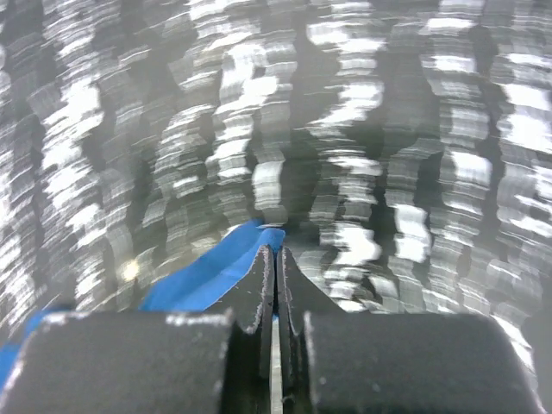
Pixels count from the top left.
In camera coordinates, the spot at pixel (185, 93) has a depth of 0.376 metres.
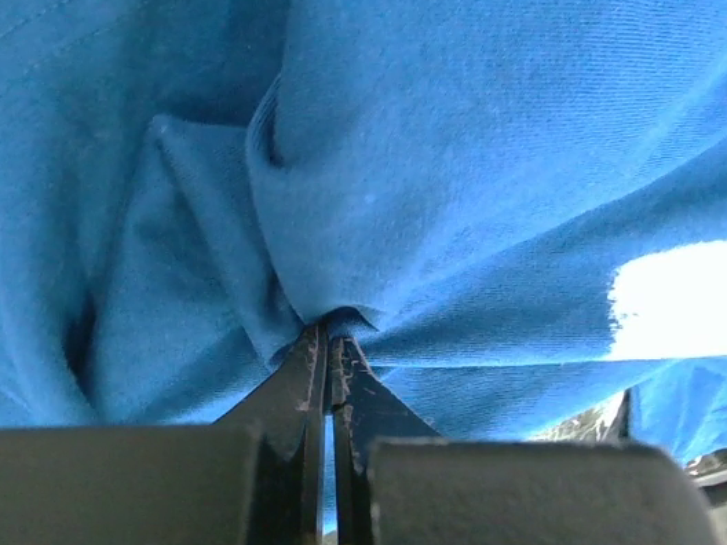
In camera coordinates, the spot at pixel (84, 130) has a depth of 0.126 metres.
